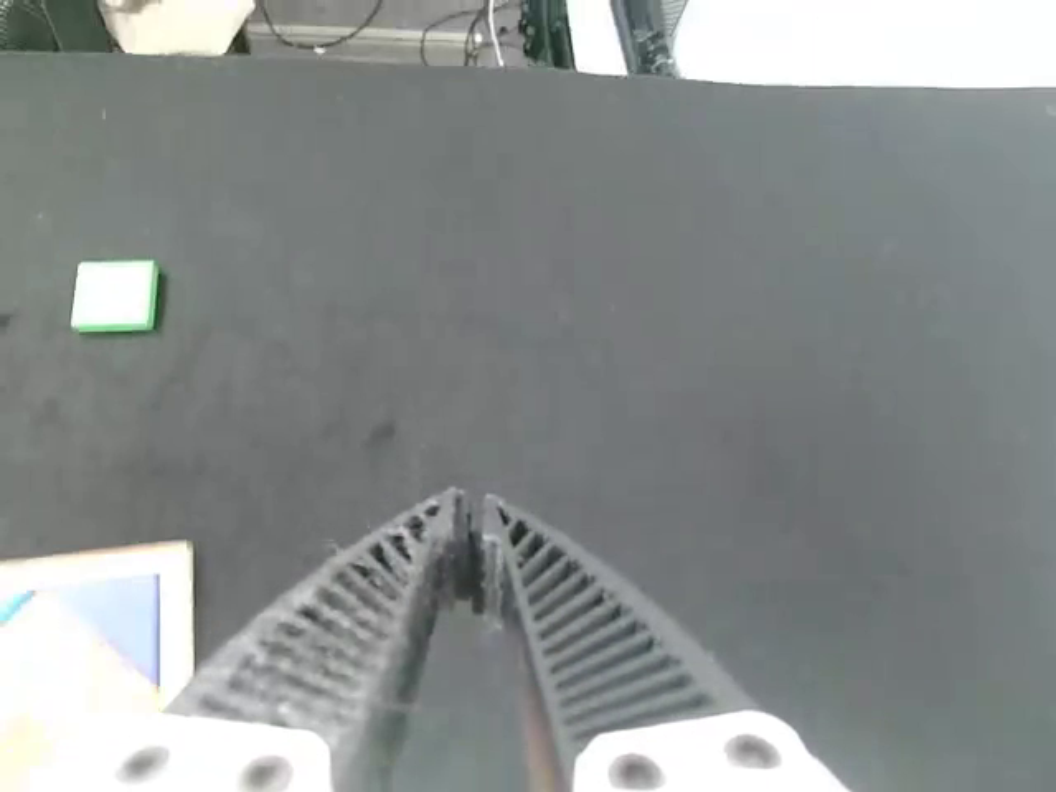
Query: How far does the green square lie from the point of view of this shot?
Result: 0.365 m
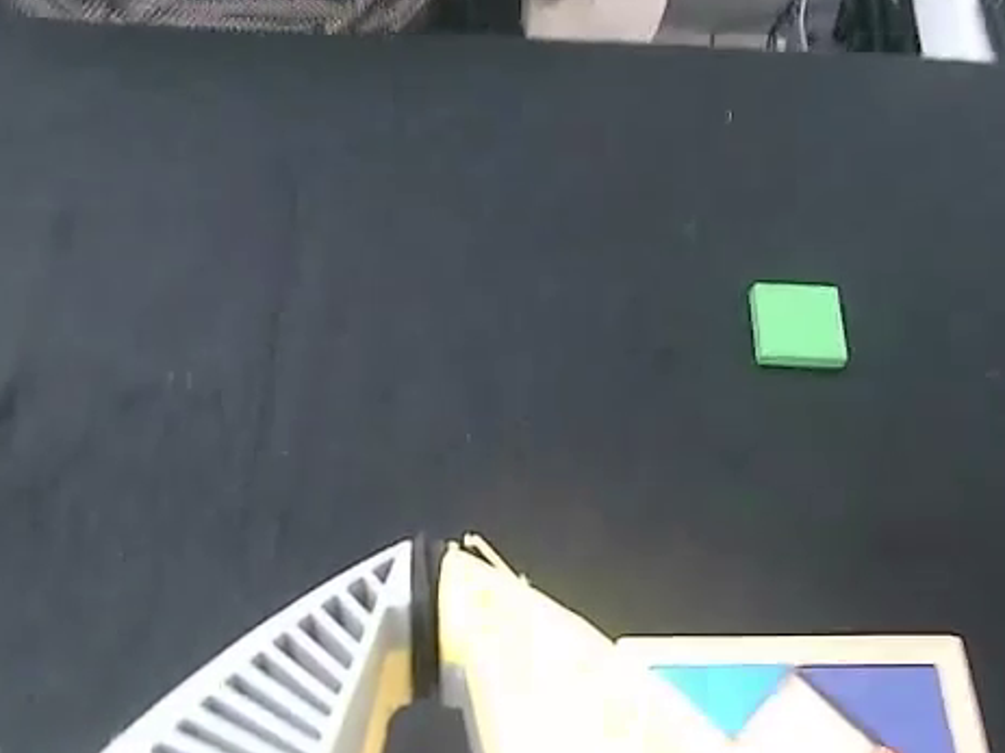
Query: How far does the green square lie from the point of view of this shot?
Result: 0.415 m
